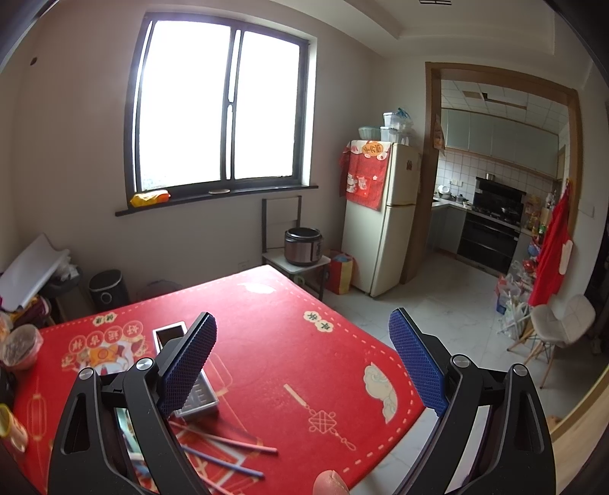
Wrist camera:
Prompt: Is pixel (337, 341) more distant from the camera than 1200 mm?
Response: nope

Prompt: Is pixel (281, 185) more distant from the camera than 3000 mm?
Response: nope

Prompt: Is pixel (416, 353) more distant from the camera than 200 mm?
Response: nope

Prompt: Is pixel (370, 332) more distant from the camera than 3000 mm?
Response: nope

